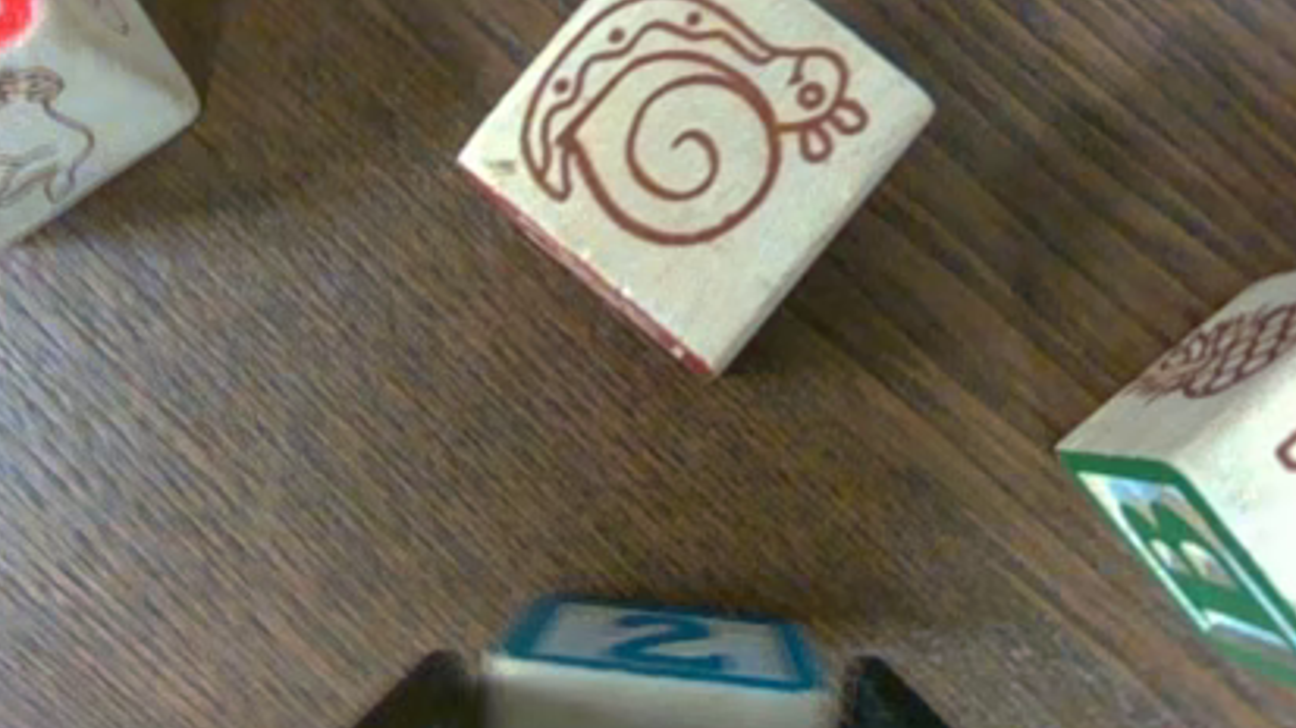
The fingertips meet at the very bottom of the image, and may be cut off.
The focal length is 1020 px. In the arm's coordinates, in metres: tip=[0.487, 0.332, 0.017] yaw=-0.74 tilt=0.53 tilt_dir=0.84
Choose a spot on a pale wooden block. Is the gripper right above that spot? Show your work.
Pale wooden block: at (663, 707)
Where the gripper would land: (648, 706)
Offset right in the image ≈ 0.001 m
Offset up in the image ≈ 0.001 m
Image right, in the arm's axes = (cos(yaw), sin(yaw)) = (cos(-0.74), sin(-0.74)) = (0.738, -0.674)
Image up, in the arm's axes = (-sin(yaw), cos(yaw)) = (0.674, 0.738)
Move = offset right × image right + offset up × image up = 0.001 × (0.738, -0.674) + 0.001 × (0.674, 0.738) = (0.001, 0.000) m
Goal = tip + move = (0.487, 0.332) + (0.001, 0.000) = (0.488, 0.332) m
Length of the move = √(0.001² + 0.000²) = 0.001 m
Lined up (within 0.02 m)? 0.001 < 0.02, so yes
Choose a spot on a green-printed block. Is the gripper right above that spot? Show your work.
Green-printed block: at (1143, 494)
Where the gripper would land: (648, 706)
Offset right in the image ≈ 0.048 m
Offset up in the image ≈ 0.020 m
Image right, in the arm's axes = (cos(yaw), sin(yaw)) = (cos(-0.74), sin(-0.74)) = (0.738, -0.674)
Image up, in the arm's axes = (-sin(yaw), cos(yaw)) = (0.674, 0.738)
Move = offset right × image right + offset up × image up = 0.048 × (0.738, -0.674) + 0.020 × (0.674, 0.738) = (0.049, -0.018) m
Goal = tip + move = (0.487, 0.332) + (0.049, -0.018) = (0.536, 0.314) m
Length of the move = √(0.049² + (-0.018)²) = 0.052 m
Lined up (within 0.02 m)? 0.052 ≥ 0.02, so no
